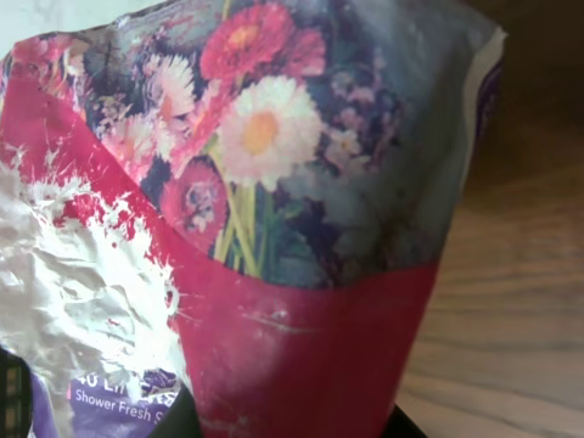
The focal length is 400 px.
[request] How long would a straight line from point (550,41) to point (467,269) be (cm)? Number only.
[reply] 10.9
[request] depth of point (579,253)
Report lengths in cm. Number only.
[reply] 16.8
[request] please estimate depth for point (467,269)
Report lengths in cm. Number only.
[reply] 20.2
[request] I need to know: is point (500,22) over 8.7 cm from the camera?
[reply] Yes
